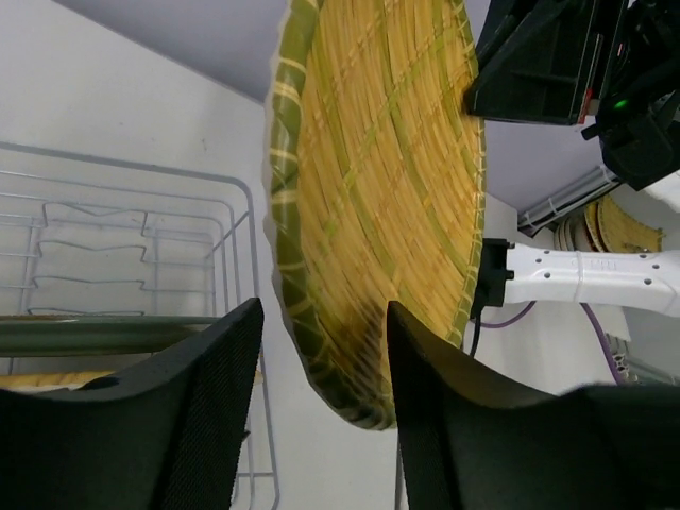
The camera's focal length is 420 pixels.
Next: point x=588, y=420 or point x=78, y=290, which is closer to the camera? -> Point x=588, y=420.
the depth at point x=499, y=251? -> 51.7 centimetres.
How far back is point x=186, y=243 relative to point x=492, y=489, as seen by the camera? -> 41.9 centimetres.
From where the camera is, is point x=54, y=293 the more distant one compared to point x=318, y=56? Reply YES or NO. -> YES.
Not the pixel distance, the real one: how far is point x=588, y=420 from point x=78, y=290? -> 45.7 centimetres.
